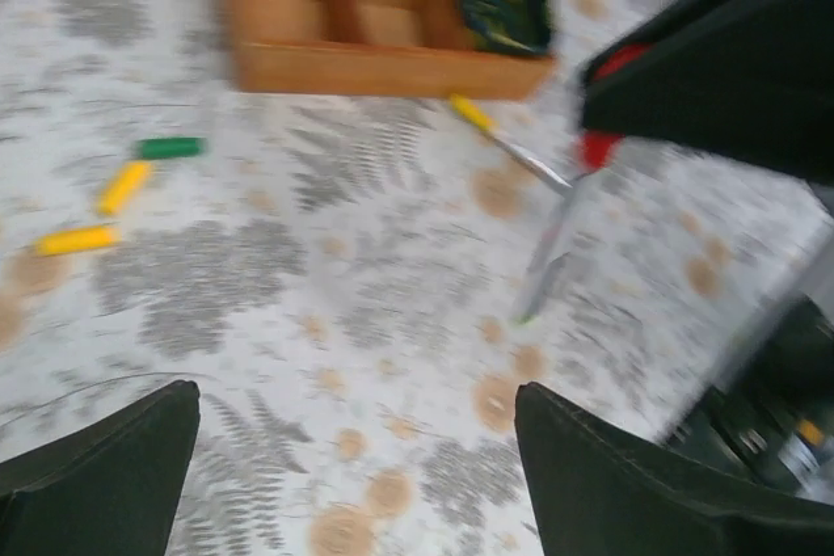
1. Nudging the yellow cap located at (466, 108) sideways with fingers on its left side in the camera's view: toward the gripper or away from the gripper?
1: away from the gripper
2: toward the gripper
1
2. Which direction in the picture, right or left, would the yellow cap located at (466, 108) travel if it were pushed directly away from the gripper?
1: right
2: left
1
